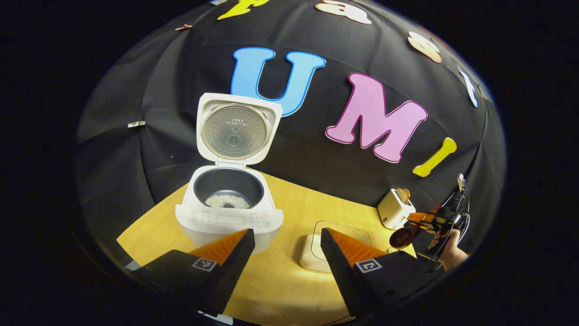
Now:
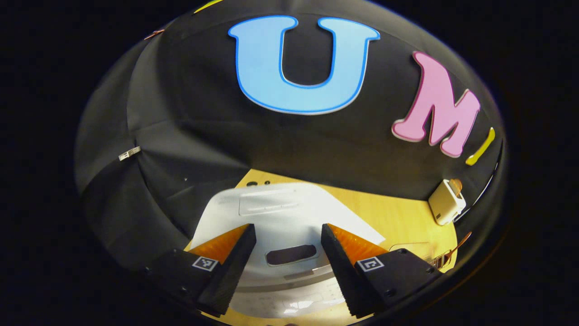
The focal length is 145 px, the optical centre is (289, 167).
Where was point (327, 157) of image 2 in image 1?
[278, 152]
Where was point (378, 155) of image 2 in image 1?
[317, 153]
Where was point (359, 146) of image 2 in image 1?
[301, 145]
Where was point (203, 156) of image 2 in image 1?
[190, 141]
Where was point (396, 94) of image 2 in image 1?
[329, 107]
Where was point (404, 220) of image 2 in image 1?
[346, 216]
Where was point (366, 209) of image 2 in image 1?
[309, 201]
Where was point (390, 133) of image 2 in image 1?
[324, 135]
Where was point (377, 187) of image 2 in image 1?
[322, 185]
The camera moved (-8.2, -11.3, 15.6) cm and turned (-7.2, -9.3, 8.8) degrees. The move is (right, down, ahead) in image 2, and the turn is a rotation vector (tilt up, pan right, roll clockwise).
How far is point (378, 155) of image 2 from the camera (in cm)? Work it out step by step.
Same point in image 1: (317, 153)
Lens distortion: too large to triangulate
Estimated depth ~ 37.2 cm
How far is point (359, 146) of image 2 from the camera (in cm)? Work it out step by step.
Same point in image 1: (301, 145)
Lens distortion: too large to triangulate
Estimated depth ~ 36.7 cm
